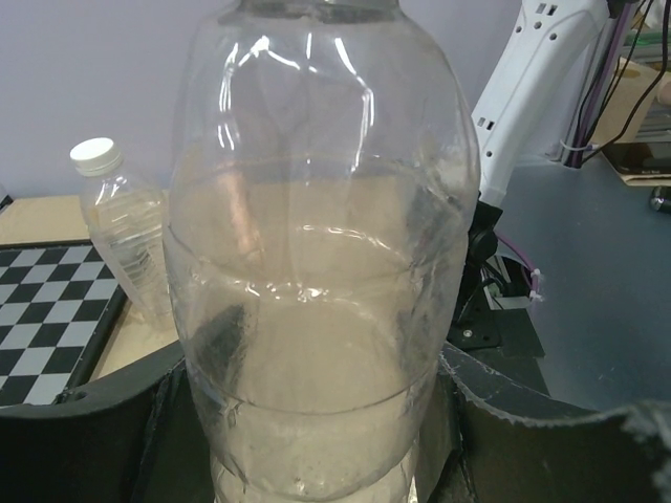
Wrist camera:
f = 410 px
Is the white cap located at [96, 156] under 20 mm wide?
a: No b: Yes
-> a
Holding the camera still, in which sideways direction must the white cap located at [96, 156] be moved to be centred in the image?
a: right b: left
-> a
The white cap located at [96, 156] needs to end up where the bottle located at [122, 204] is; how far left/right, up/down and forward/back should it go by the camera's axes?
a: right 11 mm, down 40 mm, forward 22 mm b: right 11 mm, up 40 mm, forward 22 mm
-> a
